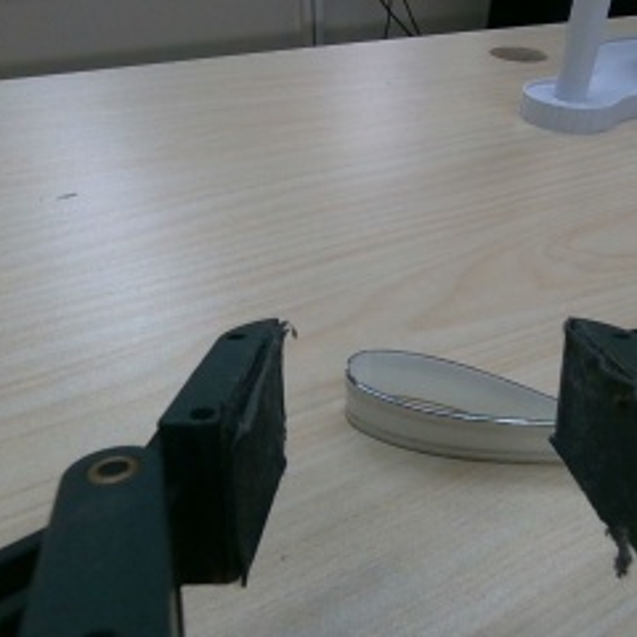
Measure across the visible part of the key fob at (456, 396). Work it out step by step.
Real span ≈ 2.4 cm
Edge pixels: (446, 454), (462, 365)
Span in pixels = √((462 - 446)² + (454 - 365)²) = 90 px
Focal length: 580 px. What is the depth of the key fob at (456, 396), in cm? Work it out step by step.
Depth = focal length × real span / span in pixels = 580 × 2.4 / 90 = 15.5 cm
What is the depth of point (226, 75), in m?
0.410
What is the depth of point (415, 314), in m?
0.201
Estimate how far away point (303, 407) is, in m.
0.166
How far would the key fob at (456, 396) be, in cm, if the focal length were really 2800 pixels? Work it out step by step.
Depth = focal length × real span / span in pixels = 2800 × 2.4 / 90 = 74.7 cm
